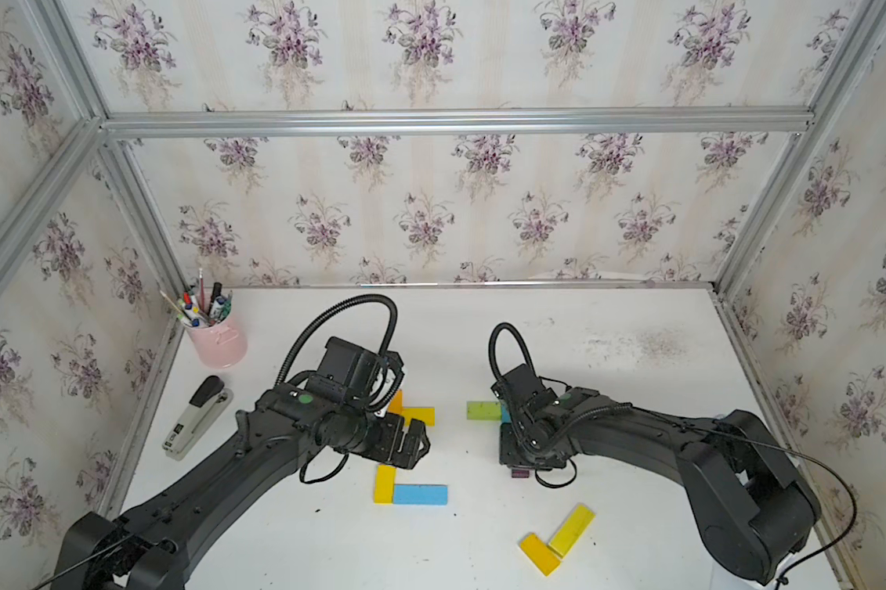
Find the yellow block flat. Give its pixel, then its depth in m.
(384, 476), 0.958 m
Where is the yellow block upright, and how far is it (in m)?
(428, 415), 1.039 m
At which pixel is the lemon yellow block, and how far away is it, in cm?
(569, 535), 88.3 cm
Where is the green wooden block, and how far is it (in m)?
(476, 410), 1.022 m
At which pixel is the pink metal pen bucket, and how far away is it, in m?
(224, 344), 1.048 m
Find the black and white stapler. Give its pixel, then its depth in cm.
(206, 405), 99.3 cm
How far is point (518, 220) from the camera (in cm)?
117.7
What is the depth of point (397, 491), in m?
0.92
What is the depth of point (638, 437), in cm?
59.0
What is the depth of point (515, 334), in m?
0.86
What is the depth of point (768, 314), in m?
1.16
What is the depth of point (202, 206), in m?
1.13
